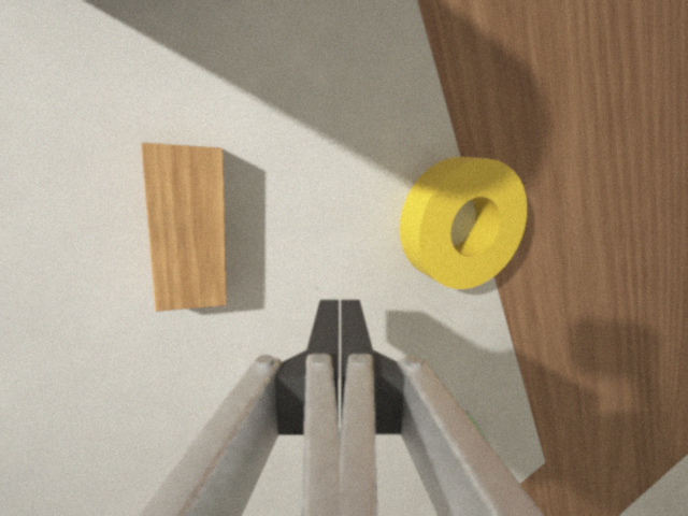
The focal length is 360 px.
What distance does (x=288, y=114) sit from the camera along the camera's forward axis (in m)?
0.156

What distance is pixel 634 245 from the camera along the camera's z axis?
280mm

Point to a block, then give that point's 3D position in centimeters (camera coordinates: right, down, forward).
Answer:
(185, 225), at (-6.1, -1.3, 14.0)

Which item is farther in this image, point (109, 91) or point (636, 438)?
point (636, 438)

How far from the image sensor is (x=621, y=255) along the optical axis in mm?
278

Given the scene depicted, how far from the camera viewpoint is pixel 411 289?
0.689 feet

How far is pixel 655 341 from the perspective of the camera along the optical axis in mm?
338

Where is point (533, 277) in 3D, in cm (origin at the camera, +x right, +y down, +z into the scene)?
(12.9, 1.4, 24.8)

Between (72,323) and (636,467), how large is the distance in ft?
1.813

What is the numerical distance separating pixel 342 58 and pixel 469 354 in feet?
0.638

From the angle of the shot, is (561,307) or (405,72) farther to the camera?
(561,307)

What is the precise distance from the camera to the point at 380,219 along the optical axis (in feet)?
0.618

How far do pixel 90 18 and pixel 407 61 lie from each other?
0.407 ft

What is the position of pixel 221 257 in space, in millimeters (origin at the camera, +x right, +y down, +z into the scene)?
(-50, 0, 149)

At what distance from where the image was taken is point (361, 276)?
195 millimetres

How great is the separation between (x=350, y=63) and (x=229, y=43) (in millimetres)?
51

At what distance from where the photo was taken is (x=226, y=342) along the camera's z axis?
6.95 inches

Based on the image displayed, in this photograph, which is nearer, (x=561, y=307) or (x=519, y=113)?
(x=519, y=113)
